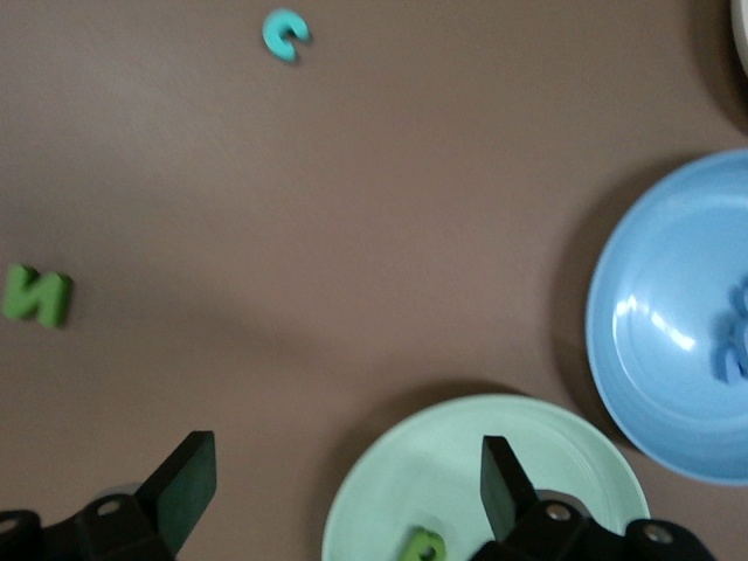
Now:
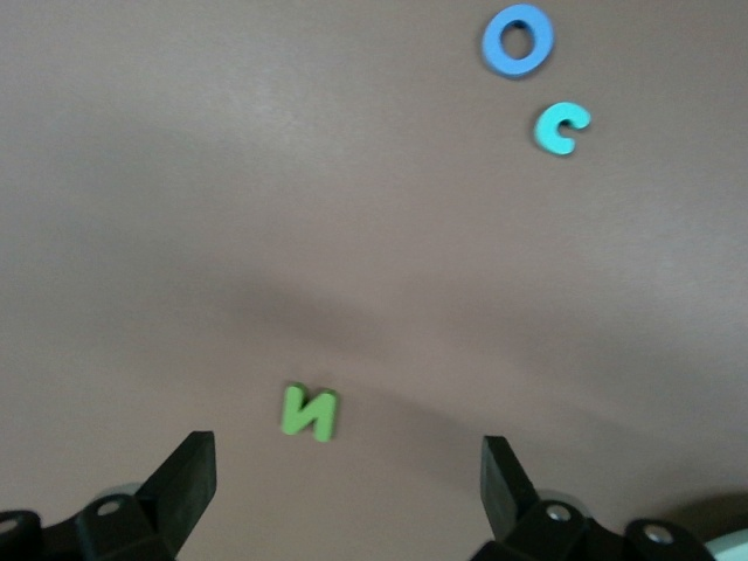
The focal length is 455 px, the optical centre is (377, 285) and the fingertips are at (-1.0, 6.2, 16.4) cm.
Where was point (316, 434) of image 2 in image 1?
[41, 320]
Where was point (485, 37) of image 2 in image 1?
out of view
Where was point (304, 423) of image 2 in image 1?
[28, 307]
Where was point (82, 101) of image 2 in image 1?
out of view
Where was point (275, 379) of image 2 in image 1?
[2, 261]
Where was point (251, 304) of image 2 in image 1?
out of view
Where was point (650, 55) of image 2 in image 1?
out of view
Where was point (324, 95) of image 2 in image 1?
out of view
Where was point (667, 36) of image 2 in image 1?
out of view
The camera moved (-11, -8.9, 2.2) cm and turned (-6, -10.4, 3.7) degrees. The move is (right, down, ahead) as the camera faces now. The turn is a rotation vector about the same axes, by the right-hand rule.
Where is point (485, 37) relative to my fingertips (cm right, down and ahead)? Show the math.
Match in image 1: out of view, so can't triangulate
Estimated depth ~ 22.5 cm
Right of the camera = (x - centre x) * depth / focal length = (485 - 377) * 22.5 / 455 = 5.3 cm
Down from the camera = (y - centre y) * depth / focal length = (37 - 285) * 22.5 / 455 = -12.3 cm
From the fingertips = (right, down, depth) - fingertips = (5.3, -12.3, 22.5) - (-1.0, 6.2, 16.4) = (6.3, -18.5, 6.1) cm
Would closing now pinch that exact spot? no
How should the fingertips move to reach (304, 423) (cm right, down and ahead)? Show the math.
Match in image 1: (28, 307)
Lens distortion: small
With the camera's turn undone = (28, 307) rotated by (6, 10.4, -3.7) degrees = (145, 277)
Shift in x = 145 - 304 = -159 px
Pixels from centre = 145 - 377 = -232 px
Depth = (focal length * move right - pixels from centre * move ahead) / shift = (455 * (-11) - (-232) * 2.2) / (-159) = (-5005 - (-510.4)) / (-159) = -4494.6 / (-159) = 28.3 cm
Right of the camera = (x - centre x) * depth / focal length = (304 - 377) * 28.3 / 455 = -4.5 cm
Down from the camera = (y - centre y) * depth / focal length = (423 - 285) * 28.3 / 455 = 8.6 cm
From the fingertips = (right, down, depth) - fingertips = (-4.5, 8.6, 28.3) - (-1.0, 6.2, 16.4) = (-3.5, 2.4, 11.9) cm
Would closing now pinch that exact spot? no
